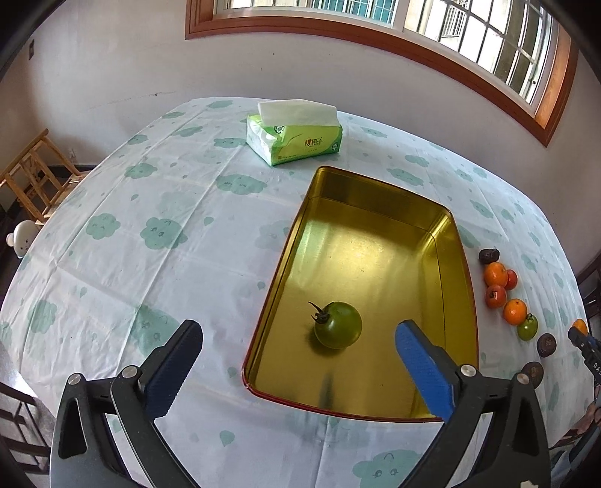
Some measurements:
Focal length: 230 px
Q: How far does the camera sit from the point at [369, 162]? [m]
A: About 0.371 m.
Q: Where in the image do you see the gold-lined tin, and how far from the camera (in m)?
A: [447, 262], 0.226 m
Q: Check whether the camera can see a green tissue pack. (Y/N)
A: Y.
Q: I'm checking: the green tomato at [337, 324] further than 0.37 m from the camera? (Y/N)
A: N.
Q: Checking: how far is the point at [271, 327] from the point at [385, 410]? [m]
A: About 0.121 m.
